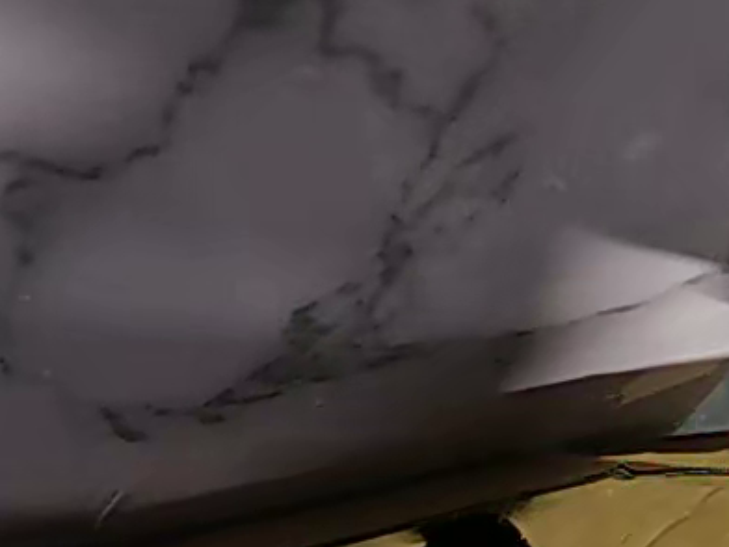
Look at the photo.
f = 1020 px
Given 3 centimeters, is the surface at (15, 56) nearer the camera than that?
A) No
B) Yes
A)
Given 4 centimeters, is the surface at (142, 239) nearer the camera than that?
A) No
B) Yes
A)
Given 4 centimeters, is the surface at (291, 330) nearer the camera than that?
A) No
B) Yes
A)
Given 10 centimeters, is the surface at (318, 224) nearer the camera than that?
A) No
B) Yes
B)
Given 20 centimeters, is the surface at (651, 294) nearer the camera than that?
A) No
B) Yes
B)
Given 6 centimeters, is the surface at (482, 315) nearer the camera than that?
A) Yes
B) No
B)
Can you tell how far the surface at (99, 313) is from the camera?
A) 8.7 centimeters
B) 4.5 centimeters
A)
